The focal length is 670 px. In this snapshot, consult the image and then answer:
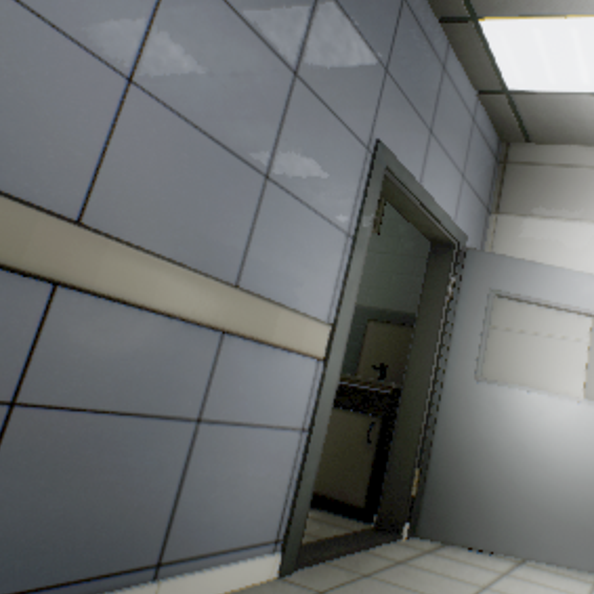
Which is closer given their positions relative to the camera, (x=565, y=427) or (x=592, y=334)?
(x=565, y=427)

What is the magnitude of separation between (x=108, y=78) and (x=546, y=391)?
12.5ft

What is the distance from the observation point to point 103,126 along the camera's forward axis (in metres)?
2.09

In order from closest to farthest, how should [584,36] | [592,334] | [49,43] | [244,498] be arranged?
[49,43], [244,498], [584,36], [592,334]

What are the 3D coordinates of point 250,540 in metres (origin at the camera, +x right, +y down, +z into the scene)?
(-0.16, 1.01, 3.17)

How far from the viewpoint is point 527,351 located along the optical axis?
538 centimetres

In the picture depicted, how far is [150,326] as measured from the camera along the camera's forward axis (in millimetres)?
2409

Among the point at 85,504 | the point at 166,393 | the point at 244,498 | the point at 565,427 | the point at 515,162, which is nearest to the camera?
the point at 85,504

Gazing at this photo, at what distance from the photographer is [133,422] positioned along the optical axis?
2429 millimetres

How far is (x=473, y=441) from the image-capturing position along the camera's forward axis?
4772mm

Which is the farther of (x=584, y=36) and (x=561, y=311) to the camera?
(x=561, y=311)

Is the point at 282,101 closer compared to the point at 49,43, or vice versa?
the point at 49,43

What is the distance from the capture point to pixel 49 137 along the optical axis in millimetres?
1945

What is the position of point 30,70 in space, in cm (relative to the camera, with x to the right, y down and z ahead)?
(-69, -61, 186)

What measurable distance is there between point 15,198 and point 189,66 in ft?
2.66

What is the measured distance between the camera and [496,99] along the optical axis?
16.5 ft

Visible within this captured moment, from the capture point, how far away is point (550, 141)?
18.2ft

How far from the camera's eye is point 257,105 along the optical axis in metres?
2.69

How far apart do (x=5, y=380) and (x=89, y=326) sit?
28 cm

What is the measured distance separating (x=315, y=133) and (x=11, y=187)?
1.53 metres

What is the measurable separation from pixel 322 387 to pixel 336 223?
809mm

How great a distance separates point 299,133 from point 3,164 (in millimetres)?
1404

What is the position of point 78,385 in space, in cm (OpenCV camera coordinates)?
(-62, 23, 221)
